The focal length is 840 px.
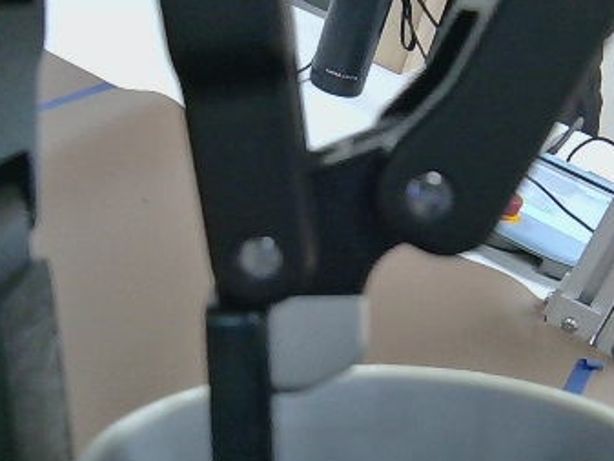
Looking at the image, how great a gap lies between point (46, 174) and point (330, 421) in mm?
416

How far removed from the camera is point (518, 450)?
14.2 cm

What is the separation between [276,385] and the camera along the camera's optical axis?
0.353ft

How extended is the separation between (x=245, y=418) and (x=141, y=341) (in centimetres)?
32.0

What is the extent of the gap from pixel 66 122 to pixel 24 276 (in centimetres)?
49.8

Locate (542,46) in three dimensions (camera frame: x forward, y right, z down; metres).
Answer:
(0.094, 0.026, -0.020)

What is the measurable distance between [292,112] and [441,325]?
0.415 meters

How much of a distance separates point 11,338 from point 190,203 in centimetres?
43.8

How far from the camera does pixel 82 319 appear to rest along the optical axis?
0.418 meters

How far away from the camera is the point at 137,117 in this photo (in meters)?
0.623

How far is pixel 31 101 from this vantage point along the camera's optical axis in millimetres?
116

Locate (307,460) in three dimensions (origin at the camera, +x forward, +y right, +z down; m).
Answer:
(0.149, 0.000, 0.041)

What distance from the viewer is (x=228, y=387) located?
0.347 ft

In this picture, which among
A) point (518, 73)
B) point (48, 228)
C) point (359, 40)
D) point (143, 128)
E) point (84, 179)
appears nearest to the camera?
point (518, 73)

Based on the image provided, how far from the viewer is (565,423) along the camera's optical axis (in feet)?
0.447

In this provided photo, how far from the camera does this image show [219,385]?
0.106 metres

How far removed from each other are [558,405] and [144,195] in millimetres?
424

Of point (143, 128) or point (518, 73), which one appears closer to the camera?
point (518, 73)

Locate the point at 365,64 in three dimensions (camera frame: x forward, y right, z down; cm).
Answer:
(100.0, 6.8, -19.4)

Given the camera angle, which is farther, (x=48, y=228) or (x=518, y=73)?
(x=48, y=228)

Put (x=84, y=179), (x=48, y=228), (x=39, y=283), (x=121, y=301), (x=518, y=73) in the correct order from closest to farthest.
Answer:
1. (x=518, y=73)
2. (x=39, y=283)
3. (x=121, y=301)
4. (x=48, y=228)
5. (x=84, y=179)

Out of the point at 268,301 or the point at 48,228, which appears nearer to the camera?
the point at 268,301

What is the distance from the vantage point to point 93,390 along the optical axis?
37.8cm
